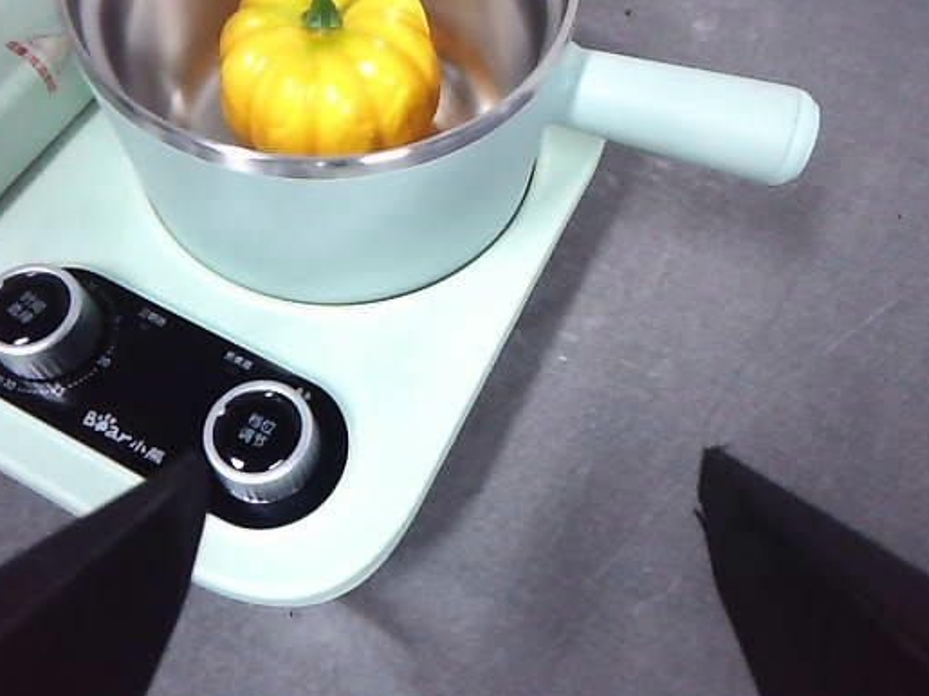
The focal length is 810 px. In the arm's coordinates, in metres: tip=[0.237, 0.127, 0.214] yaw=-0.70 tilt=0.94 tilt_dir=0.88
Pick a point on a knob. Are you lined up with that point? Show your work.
Knob: at (36, 321)
Going straight down, the gripper lands at: (454, 668)
Error right in the image ≈ -0.133 m
Error up in the image ≈ 0.088 m
Image right, in the arm's axes = (cos(yaw), sin(yaw)) = (cos(-0.70), sin(-0.70)) = (0.765, -0.644)
Image up, in the arm's axes = (-sin(yaw), cos(yaw)) = (0.644, 0.765)
Move = error right × image right + error up × image up = -0.133 × (0.765, -0.644) + 0.088 × (0.644, 0.765) = (-0.045, 0.153) m
Goal = tip + move = (0.237, 0.127) + (-0.045, 0.153) = (0.192, 0.280) m
Distance to move = √((-0.045)² + 0.153²) = 0.159 m
Lined up (within 0.02 m)? 0.159 ≥ 0.02, so no
